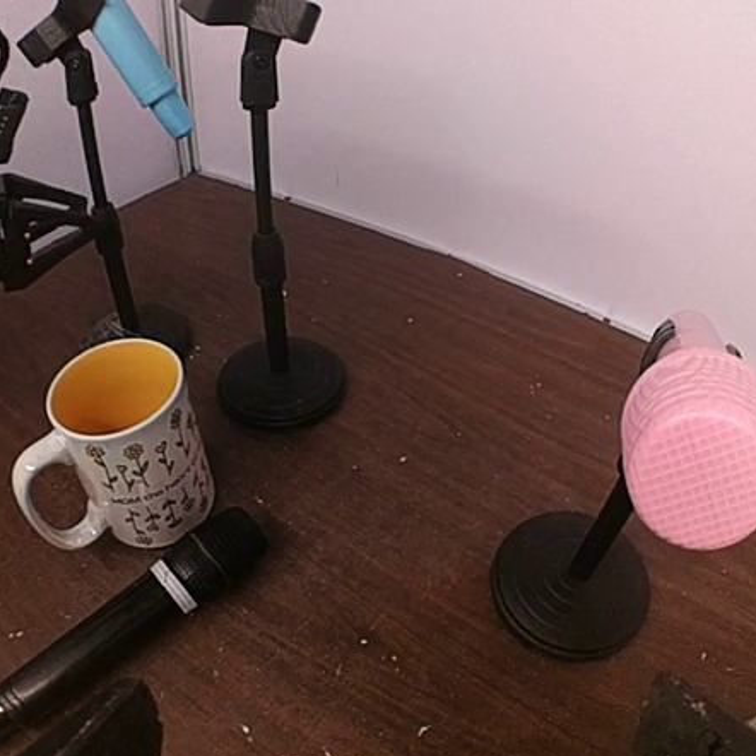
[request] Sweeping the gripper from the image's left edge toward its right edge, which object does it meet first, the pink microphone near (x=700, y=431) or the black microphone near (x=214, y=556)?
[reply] the black microphone
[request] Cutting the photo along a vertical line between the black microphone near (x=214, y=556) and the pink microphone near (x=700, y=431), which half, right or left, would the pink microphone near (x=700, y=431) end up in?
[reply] right
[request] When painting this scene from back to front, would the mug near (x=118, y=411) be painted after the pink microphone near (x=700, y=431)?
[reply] no
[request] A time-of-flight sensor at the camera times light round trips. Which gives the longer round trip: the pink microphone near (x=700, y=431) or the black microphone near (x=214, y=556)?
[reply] the black microphone
